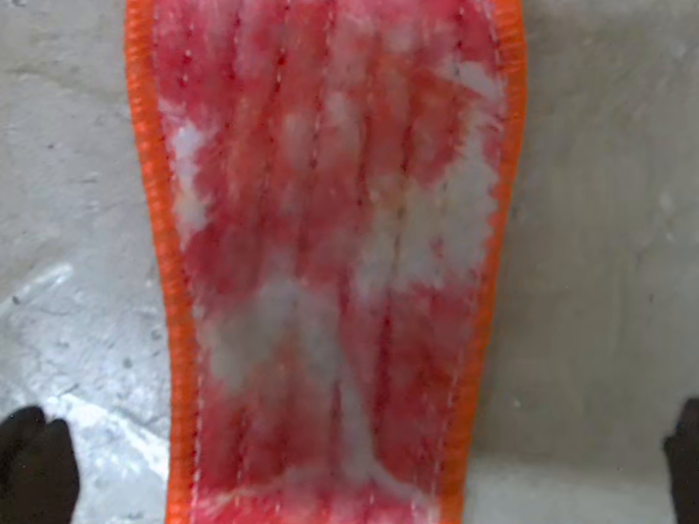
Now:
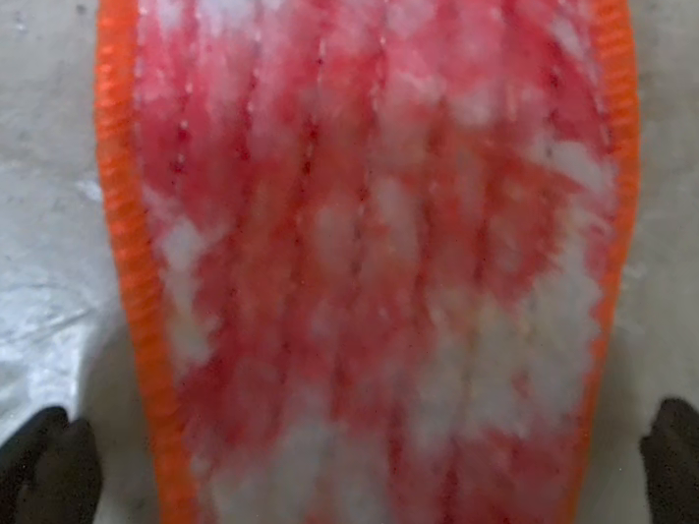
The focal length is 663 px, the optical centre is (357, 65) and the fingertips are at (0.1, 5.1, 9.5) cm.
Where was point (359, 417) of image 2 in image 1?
[316, 274]
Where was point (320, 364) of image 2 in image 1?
[288, 233]
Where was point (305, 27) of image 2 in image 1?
out of view
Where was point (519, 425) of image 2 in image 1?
[436, 279]
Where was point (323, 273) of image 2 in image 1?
[290, 164]
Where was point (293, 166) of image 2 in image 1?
[267, 83]
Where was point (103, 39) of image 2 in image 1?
out of view
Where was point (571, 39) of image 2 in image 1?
out of view
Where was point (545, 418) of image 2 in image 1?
[455, 273]
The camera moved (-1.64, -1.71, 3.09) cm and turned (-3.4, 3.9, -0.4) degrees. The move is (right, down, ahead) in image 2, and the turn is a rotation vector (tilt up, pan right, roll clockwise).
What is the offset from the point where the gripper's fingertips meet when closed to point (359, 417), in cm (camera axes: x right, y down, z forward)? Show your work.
Match in image 1: (316, 274)
Lens distortion: small
With the camera's turn undone = (316, 274) rotated by (3.4, -3.9, 0.4) degrees = (270, 232)
Disparity in y = 232 − 417 = -185 px
Pixels from centre = 232 − 65 = 167 px
Depth = (focal length × move down − pixels from centre × move ahead) / disparity = (663 × (-1.71) − 167 × 3.09) / (-185) = (-1133.73 − 516.03) / (-185) = -1649.76 / (-185) = 8.9 cm
Right of the camera ≈ 0.0 cm
Down from the camera ≈ 4.4 cm
From the fingertips = (right, down, depth) − fingertips = (0.0, 4.4, 8.9) − (0.1, 5.1, 9.5) = (-0.1, -0.7, -0.6) cm
If I closed now, would that point be between the fingertips? yes
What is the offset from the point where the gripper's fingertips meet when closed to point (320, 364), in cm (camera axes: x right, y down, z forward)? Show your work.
Match in image 1: (288, 233)
Lens distortion: small
With the camera's turn undone = (288, 233) rotated by (3.4, -3.9, 0.4) degrees = (242, 192)
Disparity in y = 192 − 364 = -172 px
Pixels from centre = 192 − 65 = 127 px
Depth = (focal length × move down − pixels from centre × move ahead) / disparity = (663 × (-1.71) − 127 × 3.09) / (-172) = (-1133.73 − 392.43) / (-172) = -1526.16 / (-172) = 8.9 cm
Right of the camera ≈ -0.5 cm
Down from the camera ≈ 3.7 cm
From the fingertips = (right, down, depth) − fingertips = (-0.5, 3.7, 8.9) − (0.1, 5.1, 9.5) = (-0.6, -1.4, -0.6) cm
If I closed now, would that point be between the fingertips? maybe
